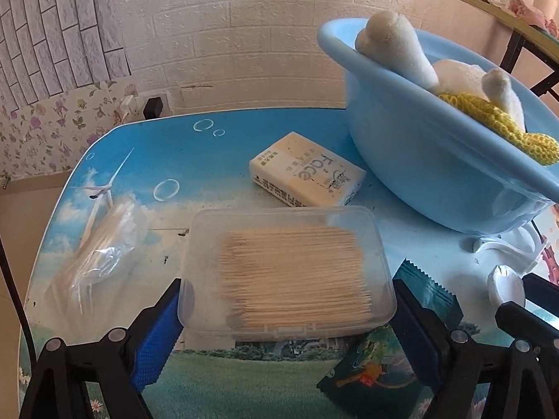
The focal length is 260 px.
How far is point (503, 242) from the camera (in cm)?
14.9
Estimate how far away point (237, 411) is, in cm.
9.4
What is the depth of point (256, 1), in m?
0.435
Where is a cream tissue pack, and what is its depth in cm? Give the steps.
Pixel: (308, 176)
Edge pixels: (262, 151), (349, 200)
Span in pixels = sqrt((349 - 262)**2 + (200 - 151)**2) = 100 px
Actual span ~ 6.4 cm
Depth = focal length * actual span / span in pixels = 260 * 6.4 / 100 = 16.6 cm
